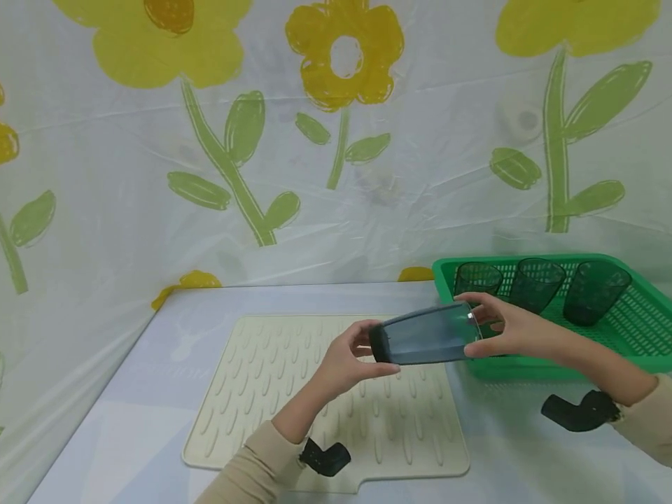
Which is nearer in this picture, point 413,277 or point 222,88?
point 222,88

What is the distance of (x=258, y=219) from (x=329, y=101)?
0.287 meters

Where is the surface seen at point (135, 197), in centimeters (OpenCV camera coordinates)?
(-37.1, -11.3, 60.0)

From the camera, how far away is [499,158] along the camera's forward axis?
24.39 inches

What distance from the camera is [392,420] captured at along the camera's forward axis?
49.3 cm

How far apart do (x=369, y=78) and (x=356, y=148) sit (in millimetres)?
125

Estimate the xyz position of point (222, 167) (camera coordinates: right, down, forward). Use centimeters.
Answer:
(-21.7, -17.8, 62.1)

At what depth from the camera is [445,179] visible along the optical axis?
64.0cm

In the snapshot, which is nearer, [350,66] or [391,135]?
[350,66]

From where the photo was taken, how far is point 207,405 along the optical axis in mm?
533

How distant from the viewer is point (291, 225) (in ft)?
2.282

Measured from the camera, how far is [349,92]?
0.550m

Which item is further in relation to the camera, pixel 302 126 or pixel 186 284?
pixel 186 284

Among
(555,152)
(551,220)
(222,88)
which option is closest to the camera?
(222,88)

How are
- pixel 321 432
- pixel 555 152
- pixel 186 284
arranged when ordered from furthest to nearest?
1. pixel 186 284
2. pixel 555 152
3. pixel 321 432

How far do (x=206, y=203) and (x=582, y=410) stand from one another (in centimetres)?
66.6

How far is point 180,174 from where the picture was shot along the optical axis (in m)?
0.619

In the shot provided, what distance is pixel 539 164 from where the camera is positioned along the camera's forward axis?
628 mm

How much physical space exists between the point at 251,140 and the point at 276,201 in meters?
0.138

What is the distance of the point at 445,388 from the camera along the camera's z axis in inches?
21.14

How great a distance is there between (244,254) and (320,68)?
0.434 meters

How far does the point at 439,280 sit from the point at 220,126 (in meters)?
0.502

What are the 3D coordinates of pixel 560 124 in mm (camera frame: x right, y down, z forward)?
(395, -249, 585)
